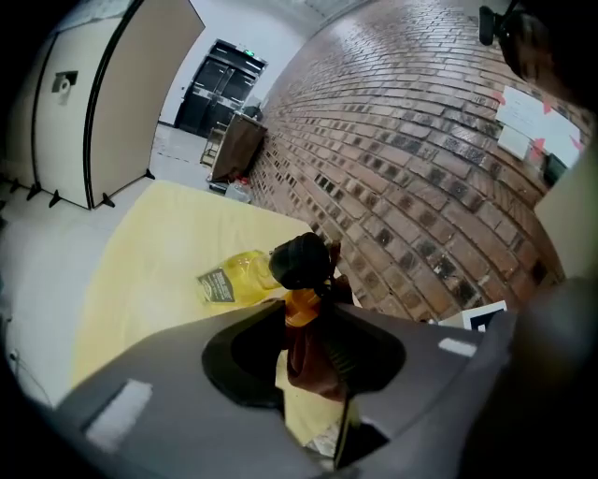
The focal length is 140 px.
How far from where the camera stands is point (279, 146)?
47.63 inches

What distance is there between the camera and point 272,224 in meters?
0.481

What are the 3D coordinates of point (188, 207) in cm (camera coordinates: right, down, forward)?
(-29.3, -7.4, 30.4)

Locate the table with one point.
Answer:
(140, 244)

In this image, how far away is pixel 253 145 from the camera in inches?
60.09

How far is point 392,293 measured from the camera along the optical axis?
1.137 feet

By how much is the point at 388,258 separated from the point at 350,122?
2.192 ft

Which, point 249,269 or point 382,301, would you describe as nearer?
point 249,269

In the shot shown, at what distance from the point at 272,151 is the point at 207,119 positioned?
4.122 meters

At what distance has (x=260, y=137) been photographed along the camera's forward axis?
149.6cm

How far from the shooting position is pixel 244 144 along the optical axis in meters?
1.438

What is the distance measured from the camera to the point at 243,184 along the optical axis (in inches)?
54.01

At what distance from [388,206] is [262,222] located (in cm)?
41.4

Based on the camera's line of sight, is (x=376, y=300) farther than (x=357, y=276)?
No

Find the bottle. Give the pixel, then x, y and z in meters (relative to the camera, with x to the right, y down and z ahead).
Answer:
[234,278], at (-0.059, 0.038, 0.114)

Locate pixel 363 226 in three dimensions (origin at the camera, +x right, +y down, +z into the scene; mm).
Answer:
(213, -30, 463)

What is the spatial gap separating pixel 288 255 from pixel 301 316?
0.152 feet

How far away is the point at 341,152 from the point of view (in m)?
0.595

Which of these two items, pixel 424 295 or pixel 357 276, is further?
pixel 357 276
